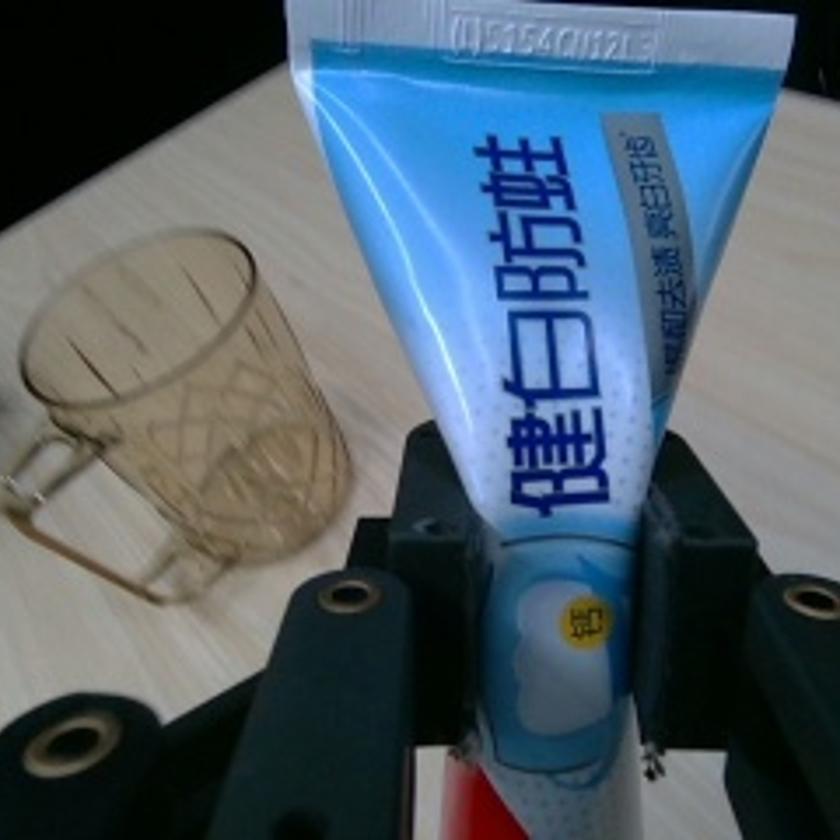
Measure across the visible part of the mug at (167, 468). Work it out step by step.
Real span ≈ 11.9 cm
Opposite edges: (76, 278), (219, 575)
Span in pixels = √((219 - 76)² + (575 - 278)²) = 330 px
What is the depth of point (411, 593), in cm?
7.4
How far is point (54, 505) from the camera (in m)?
0.332
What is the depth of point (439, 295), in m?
0.081
